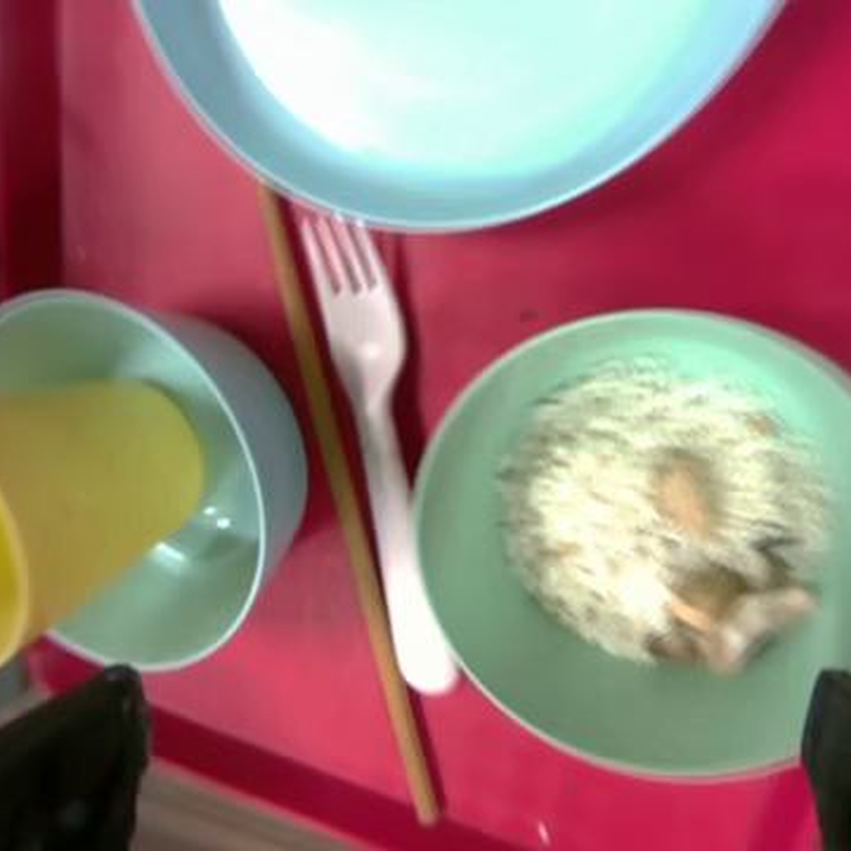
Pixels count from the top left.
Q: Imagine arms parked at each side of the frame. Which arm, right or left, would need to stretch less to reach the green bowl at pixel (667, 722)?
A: right
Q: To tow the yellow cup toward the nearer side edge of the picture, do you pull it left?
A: yes
